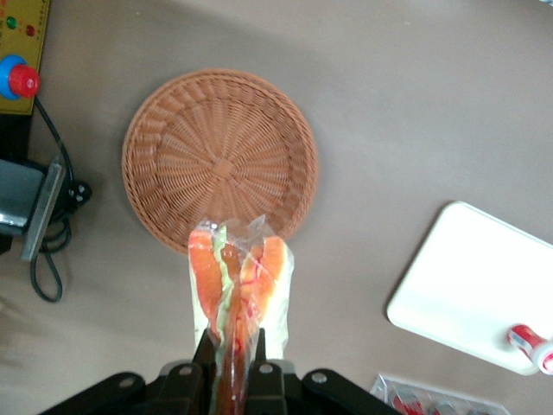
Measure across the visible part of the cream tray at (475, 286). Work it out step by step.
Actual size ≈ 26.8 cm
Edges: (457, 349), (509, 225)
Size in pixels = √((509 − 457)² + (349 − 225)²) = 134 px
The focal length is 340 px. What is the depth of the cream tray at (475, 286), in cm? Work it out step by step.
Depth = focal length × actual size / size in pixels = 340 × 26.8 / 134 = 68.0 cm
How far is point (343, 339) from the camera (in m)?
0.650
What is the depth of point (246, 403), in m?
0.090
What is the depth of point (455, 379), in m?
0.693
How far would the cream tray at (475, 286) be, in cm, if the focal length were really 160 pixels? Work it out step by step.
Depth = focal length × actual size / size in pixels = 160 × 26.8 / 134 = 32.0 cm
